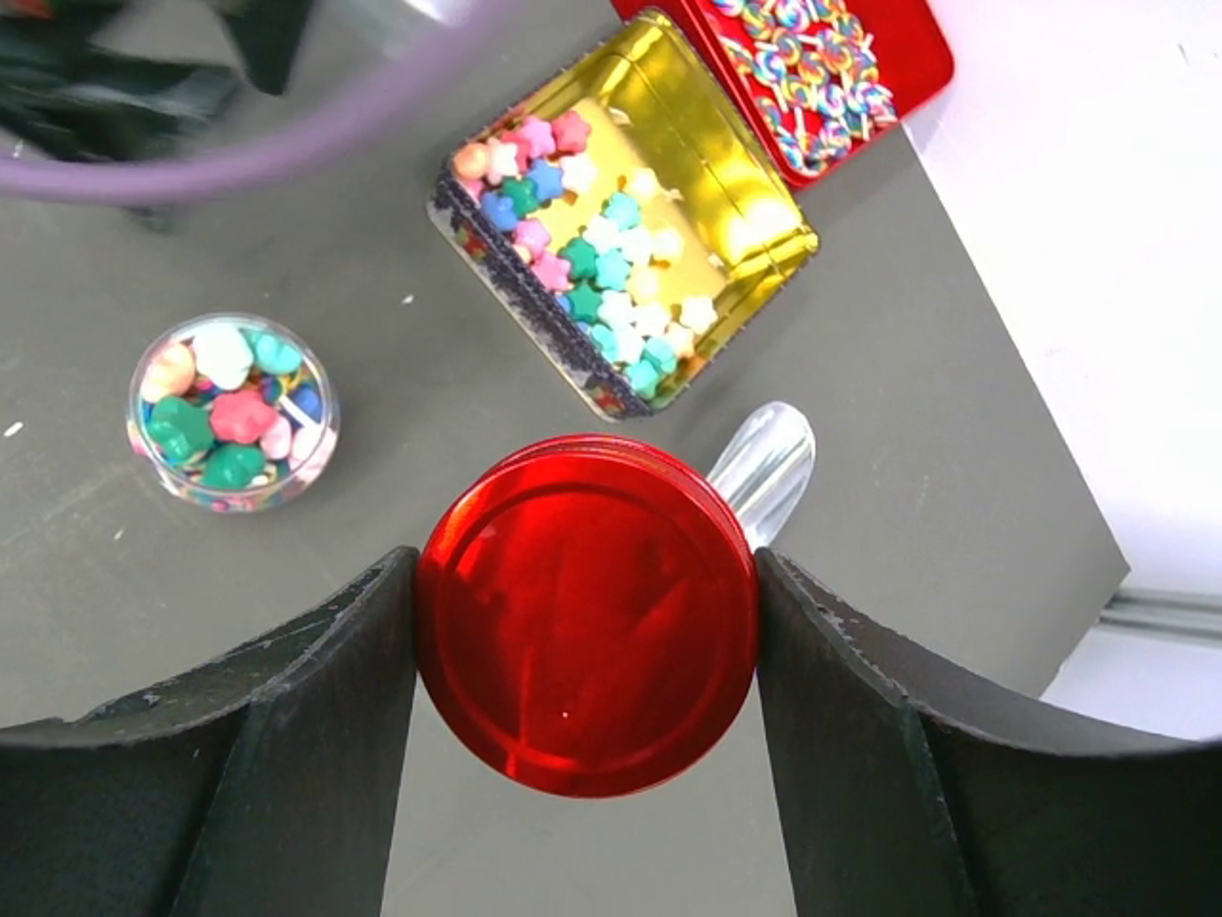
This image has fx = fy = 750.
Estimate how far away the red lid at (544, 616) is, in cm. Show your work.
Real span: about 5.9 cm
Edges: (417, 616), (757, 616)
Span in pixels = 757 - 417 = 340 px
Distance = focal length * real span / span in pixels = 750 * 5.9 / 340 = 13.0 cm
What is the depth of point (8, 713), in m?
0.32
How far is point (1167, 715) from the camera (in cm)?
56.9
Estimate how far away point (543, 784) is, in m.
0.13
